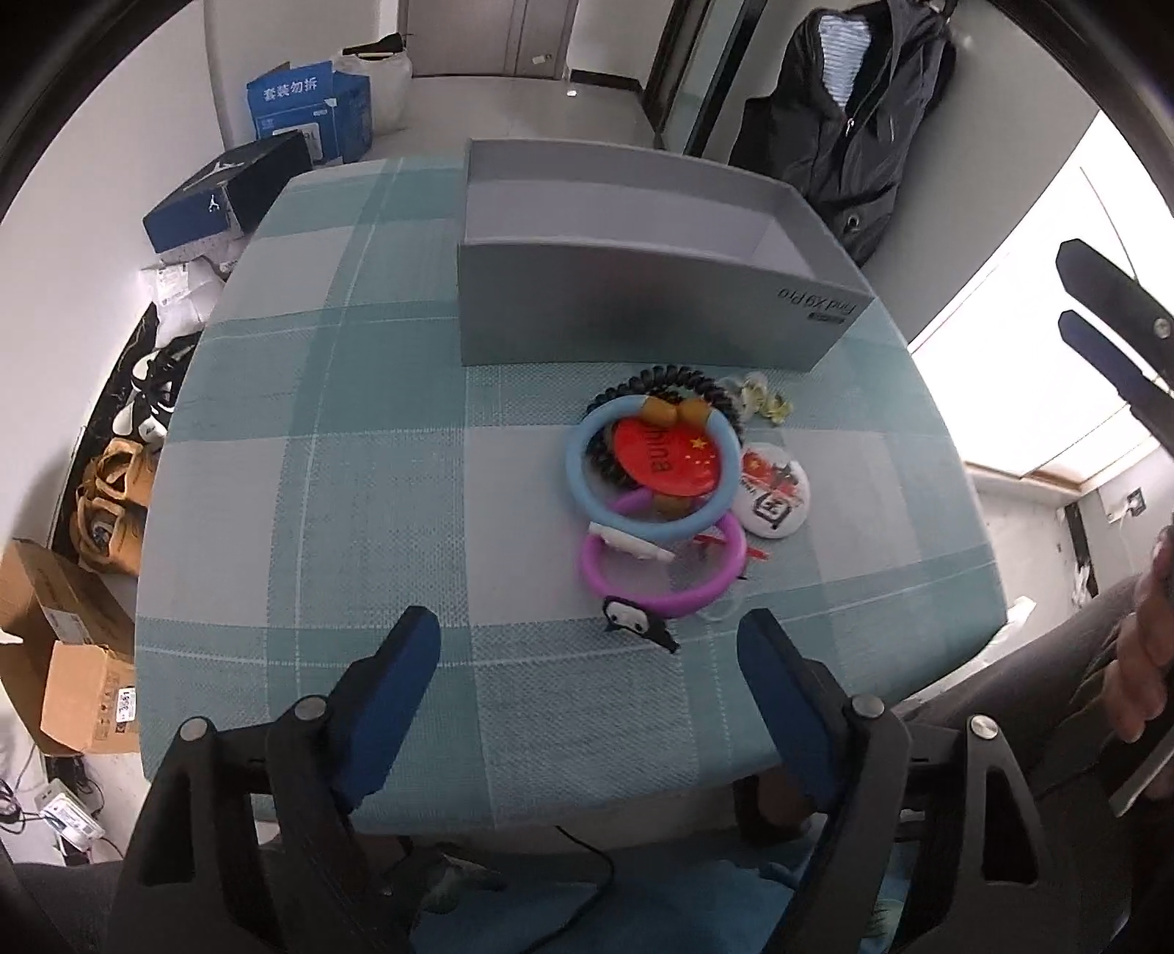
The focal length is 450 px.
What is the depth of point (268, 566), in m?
0.129
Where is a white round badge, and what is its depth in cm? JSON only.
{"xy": [772, 501], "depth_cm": 17.3}
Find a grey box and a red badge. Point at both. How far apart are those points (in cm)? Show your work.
Grey box: pixel (593, 249), depth: about 13.7 cm
Red badge: pixel (674, 461), depth: about 15.0 cm
Gap in the image plane: about 7.7 cm
Depth gap = 15.0 - 13.7 = 1.3 cm
Total distance = sqrt(gap in the image plane^2 + depth gap^2) = sqrt(7.7^2 + 1.3^2) = 7.8 cm
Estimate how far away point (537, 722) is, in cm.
13.0
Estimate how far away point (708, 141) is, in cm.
75.6
